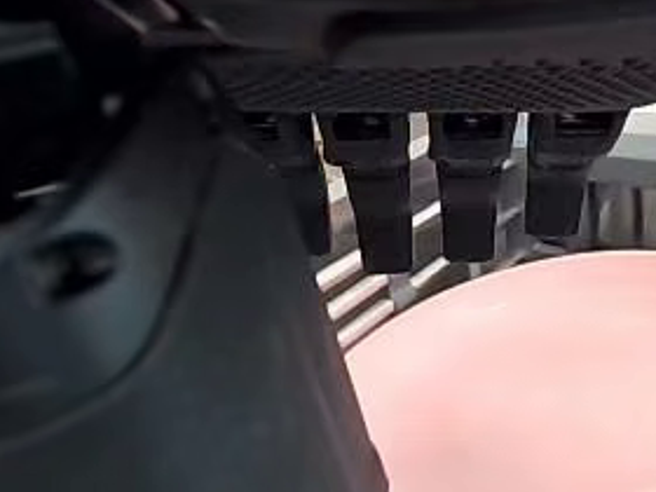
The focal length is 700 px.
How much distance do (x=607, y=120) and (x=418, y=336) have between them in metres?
0.277

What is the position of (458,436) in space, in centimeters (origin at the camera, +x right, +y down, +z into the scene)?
(5.8, 8.3, 32.0)

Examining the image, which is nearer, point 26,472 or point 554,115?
point 26,472

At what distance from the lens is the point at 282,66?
77 mm

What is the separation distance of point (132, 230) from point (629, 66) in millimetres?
59

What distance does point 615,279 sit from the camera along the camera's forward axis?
0.358 meters

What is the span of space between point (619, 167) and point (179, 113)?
40.1 cm

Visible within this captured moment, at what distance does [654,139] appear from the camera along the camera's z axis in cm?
39.6

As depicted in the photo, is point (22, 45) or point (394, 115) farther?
point (394, 115)

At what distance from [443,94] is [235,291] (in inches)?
1.44

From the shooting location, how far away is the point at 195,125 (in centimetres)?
6.5

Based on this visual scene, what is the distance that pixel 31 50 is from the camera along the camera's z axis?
56mm

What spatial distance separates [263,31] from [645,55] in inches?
1.46

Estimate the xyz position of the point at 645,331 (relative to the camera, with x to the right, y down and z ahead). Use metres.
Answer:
(0.148, 0.041, 0.318)

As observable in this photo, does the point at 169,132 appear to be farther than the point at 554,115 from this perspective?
No

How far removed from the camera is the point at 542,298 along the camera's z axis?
376 millimetres

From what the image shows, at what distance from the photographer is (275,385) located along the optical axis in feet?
0.227

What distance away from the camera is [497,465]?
0.290m

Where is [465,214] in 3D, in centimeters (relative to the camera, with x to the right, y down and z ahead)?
(3.1, -0.7, 16.0)

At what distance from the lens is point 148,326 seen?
59mm
